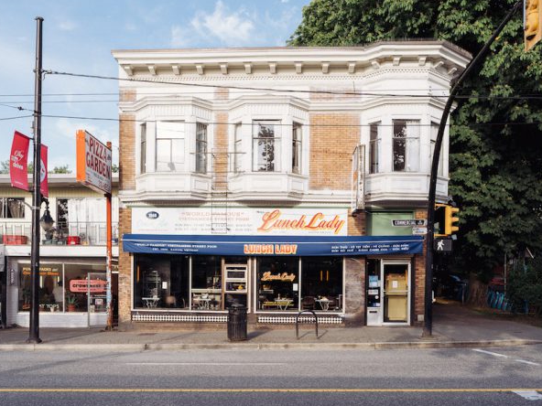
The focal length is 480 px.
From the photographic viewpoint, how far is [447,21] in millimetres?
16034

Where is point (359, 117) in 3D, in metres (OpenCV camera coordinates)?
(2.92, -2.83, 15.68)

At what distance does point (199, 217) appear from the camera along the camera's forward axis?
15760 millimetres

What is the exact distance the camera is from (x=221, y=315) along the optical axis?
51.2 feet

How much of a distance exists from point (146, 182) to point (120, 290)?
3.74 meters

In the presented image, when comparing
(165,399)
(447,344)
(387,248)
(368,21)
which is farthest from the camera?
(368,21)

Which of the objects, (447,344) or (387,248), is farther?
(387,248)

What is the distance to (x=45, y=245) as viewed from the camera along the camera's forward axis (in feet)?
57.5

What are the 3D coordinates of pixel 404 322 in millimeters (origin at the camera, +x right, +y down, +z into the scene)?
(4373, 3913, 15658)

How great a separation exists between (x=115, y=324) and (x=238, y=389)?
982 centimetres

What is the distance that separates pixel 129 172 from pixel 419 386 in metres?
11.8

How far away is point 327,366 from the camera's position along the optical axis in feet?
31.4

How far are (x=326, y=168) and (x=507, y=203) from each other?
6.79 m

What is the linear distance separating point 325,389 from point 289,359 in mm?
2965

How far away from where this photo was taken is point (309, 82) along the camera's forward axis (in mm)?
15850

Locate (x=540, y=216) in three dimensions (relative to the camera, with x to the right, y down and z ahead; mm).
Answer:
(10670, 520, 18681)

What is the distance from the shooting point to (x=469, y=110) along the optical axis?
16.9m

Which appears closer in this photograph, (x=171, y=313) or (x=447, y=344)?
(x=447, y=344)

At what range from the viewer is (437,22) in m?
16.5

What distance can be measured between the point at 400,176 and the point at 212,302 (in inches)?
288

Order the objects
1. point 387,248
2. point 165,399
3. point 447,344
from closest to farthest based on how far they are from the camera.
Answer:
point 165,399
point 447,344
point 387,248

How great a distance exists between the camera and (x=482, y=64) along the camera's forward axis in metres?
16.3

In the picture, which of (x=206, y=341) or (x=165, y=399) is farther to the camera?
(x=206, y=341)
